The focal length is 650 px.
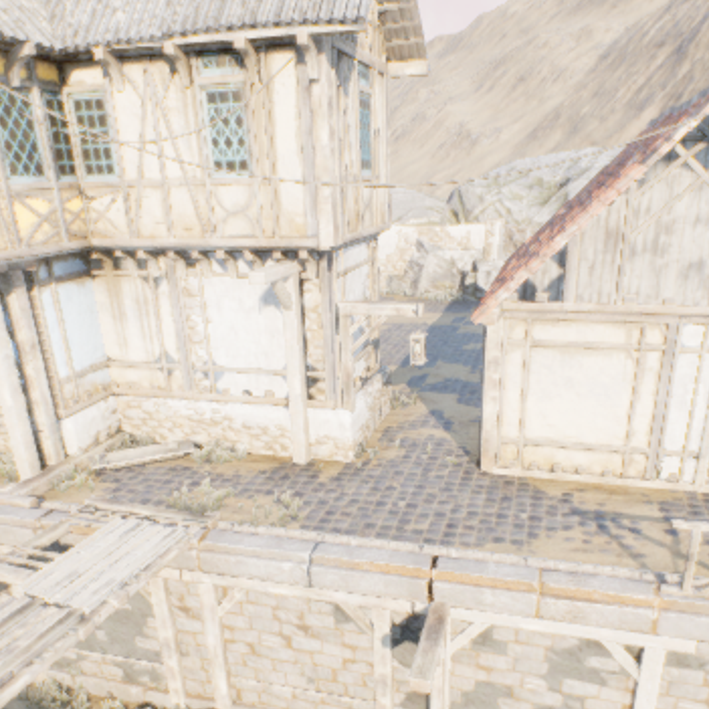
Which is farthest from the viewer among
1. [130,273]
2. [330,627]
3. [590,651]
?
[130,273]

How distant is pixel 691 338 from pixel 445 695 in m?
6.67

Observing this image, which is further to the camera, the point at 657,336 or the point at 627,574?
the point at 657,336

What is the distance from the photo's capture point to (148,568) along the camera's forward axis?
868 centimetres

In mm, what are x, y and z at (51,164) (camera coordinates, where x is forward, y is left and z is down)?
(11334, 4918, -2984)

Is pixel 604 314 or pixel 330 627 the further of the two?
pixel 604 314

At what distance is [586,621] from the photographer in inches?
307

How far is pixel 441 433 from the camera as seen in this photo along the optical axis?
1358 centimetres

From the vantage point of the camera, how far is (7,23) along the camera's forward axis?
10.2m

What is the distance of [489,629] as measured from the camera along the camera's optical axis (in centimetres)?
837

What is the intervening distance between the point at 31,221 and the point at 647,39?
83142 mm

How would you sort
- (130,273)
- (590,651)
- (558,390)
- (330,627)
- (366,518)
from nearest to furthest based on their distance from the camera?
(590,651) < (330,627) < (366,518) < (558,390) < (130,273)

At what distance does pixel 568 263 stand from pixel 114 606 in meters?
8.20

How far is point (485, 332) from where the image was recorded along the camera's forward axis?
36.9 ft

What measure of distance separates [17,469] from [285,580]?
657cm

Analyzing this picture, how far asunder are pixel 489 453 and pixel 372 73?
7286mm

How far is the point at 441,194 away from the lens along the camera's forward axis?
255 feet

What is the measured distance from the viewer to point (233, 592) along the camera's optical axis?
939cm

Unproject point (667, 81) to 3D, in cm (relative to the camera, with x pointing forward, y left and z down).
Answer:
(6487, -2985, -2527)

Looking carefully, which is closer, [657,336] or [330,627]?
[330,627]

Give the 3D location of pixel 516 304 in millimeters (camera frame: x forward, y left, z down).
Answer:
(10618, -2634, -751)

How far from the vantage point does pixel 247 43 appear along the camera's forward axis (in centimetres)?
1024

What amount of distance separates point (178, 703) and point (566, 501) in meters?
7.37
